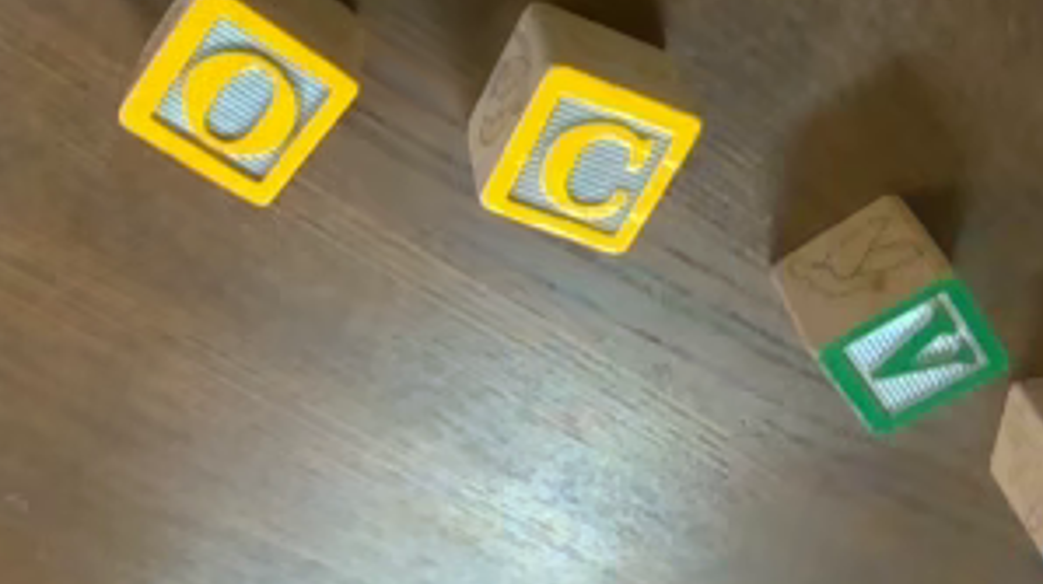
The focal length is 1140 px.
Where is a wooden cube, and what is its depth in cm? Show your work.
Pixel: (887, 312)
Endpoints: (834, 231), (940, 404)
Span in the image = √((940 - 834)² + (404 - 231)²) = 203 px
Actual span ≈ 4.1 cm
Distance = focal length × actual span / span in the image = 1140 × 4.1 / 203 = 23.0 cm
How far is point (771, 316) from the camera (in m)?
0.26
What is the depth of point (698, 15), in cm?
21.4
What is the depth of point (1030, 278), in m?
0.25
